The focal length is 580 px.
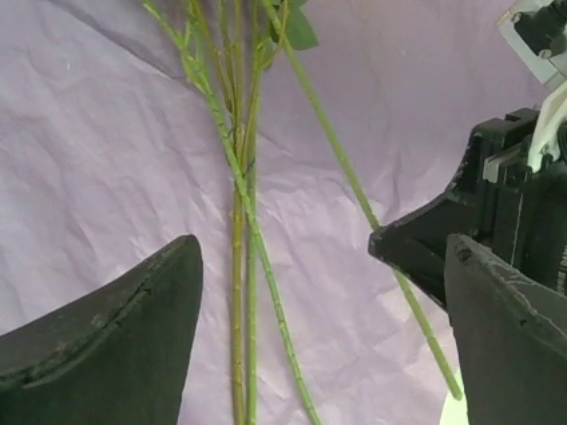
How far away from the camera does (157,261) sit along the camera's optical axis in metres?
0.123

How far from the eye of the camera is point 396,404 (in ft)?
1.456

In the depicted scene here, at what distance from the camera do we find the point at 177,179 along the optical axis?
37.5 cm

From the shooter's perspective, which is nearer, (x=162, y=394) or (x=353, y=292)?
(x=162, y=394)

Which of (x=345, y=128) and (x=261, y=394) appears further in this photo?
(x=345, y=128)

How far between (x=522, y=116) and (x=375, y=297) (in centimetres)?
22.7

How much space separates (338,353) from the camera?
425 mm

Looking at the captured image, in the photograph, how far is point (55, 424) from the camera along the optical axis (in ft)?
0.239

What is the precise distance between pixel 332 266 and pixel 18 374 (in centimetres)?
37.3

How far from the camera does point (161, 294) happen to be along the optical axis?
11.4cm

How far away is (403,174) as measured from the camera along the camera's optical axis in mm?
458

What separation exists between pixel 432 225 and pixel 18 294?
0.216 meters

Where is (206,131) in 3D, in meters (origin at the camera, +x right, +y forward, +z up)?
(-0.051, 0.390, 0.055)

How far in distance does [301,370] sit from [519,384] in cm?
32.8

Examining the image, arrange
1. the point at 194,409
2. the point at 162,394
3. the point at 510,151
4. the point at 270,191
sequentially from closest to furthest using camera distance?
the point at 162,394
the point at 510,151
the point at 194,409
the point at 270,191

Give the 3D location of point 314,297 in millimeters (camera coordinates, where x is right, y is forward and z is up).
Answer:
(24, 421, -61)

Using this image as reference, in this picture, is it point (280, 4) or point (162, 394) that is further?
point (280, 4)

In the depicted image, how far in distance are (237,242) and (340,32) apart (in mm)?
198

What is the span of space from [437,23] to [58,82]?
296 mm

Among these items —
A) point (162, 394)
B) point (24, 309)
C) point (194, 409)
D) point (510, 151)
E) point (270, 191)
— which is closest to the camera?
point (162, 394)

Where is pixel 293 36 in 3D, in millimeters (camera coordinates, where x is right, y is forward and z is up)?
(8, 441, 137)

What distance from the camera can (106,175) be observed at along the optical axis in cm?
34.9

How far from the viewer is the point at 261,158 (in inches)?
16.18
